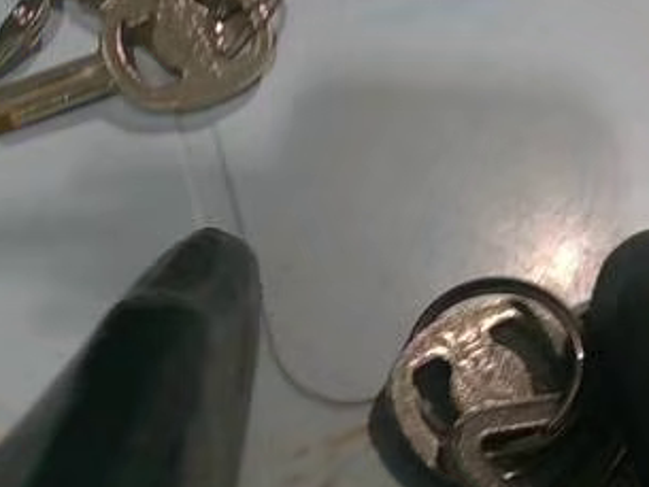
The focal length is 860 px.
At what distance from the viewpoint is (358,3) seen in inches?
5.50

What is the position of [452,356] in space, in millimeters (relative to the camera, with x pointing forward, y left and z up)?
(100, -15, -13)

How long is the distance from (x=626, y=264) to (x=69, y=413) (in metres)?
0.060

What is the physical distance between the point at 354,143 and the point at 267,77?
0.018m

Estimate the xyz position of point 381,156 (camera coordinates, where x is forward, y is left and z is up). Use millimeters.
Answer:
(126, -8, 13)

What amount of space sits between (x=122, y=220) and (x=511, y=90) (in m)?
0.060

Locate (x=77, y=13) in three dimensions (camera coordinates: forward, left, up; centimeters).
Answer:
(13.8, 3.8, 3.6)

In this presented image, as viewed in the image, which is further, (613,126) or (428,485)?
(613,126)

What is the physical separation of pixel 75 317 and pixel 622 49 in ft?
0.296

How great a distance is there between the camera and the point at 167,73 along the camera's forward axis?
0.430 feet

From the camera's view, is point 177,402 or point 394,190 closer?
point 177,402

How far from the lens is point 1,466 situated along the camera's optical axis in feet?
0.223

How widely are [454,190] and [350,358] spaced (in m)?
0.030

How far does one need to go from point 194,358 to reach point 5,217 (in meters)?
0.058

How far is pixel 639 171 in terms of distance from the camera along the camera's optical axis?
4.89 inches

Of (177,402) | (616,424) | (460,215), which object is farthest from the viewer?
(460,215)

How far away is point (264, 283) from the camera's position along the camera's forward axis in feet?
0.379

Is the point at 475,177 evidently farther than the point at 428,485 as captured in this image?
Yes

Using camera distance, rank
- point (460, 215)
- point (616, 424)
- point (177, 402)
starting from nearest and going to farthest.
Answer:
point (177, 402) < point (616, 424) < point (460, 215)

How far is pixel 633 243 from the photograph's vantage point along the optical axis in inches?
3.95

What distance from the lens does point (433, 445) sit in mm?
96

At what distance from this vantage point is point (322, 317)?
0.369ft

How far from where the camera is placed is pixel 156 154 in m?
0.127
